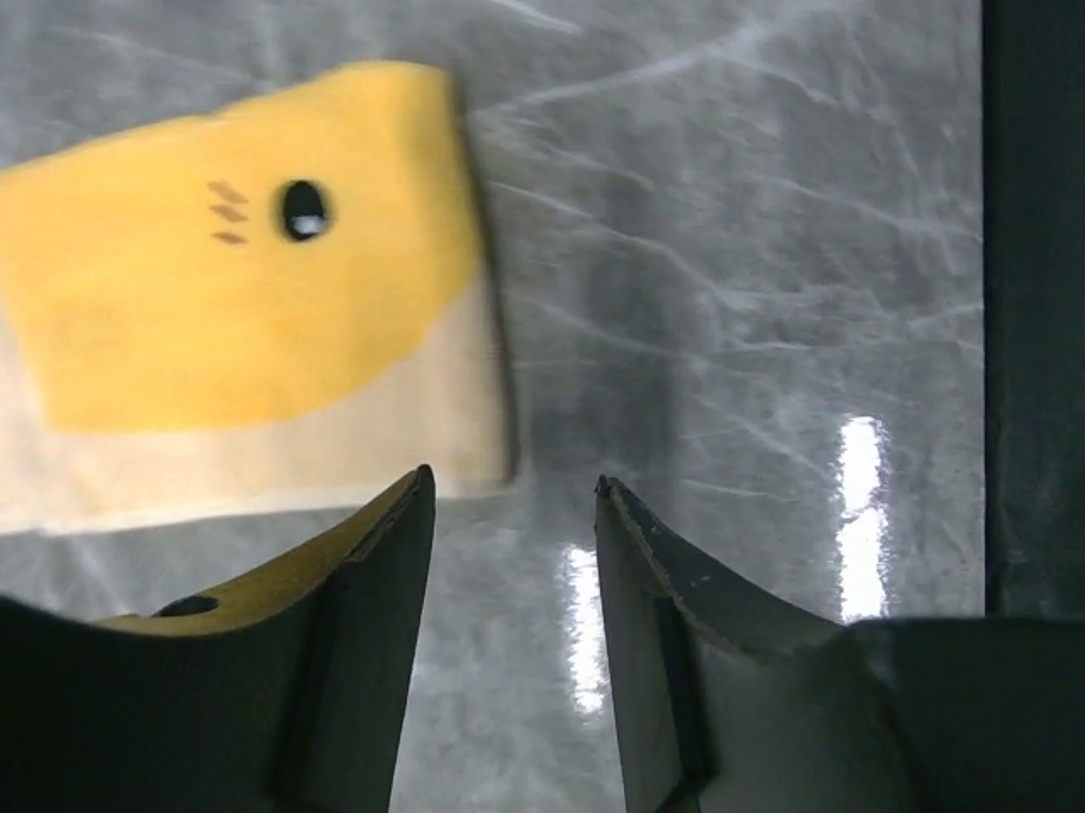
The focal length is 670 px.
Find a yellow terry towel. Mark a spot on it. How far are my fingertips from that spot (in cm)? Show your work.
Where the fingertips would meet: at (513, 489), depth ≈ 14.9 cm
Yellow terry towel: at (246, 329), depth ≈ 20.8 cm
Forward = object depth - fingertip depth = 20.8 - 14.9 = 5.9 cm
Right of the fingertips ≈ -8.6 cm
Down from the fingertips ≈ -4.3 cm
Distance = √(forward² + right² + down²) = √(5.9² + (-8.6)² + (-4.3)²) = 11.3 cm
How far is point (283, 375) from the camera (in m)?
0.21
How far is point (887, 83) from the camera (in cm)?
17.3
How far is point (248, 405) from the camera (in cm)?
21.2
